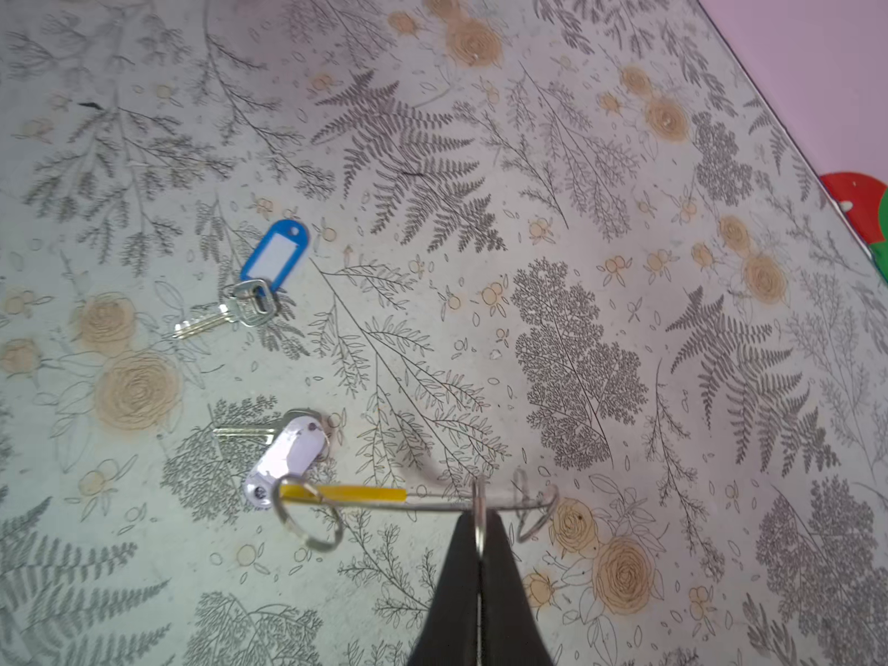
To grasp the blue plastic key tag at (283, 243), what opening width is needed?
A) 0.5 inches B) 0.9 inches
Answer: B
distance camera the blue plastic key tag at (283, 243)
A) 4.5 inches B) 1.1 inches C) 2.2 inches D) 8.9 inches
Answer: D
Along its longest axis, how long is the blue plastic key tag at (283, 243)?
A) 1.6 inches B) 0.9 inches
Answer: A
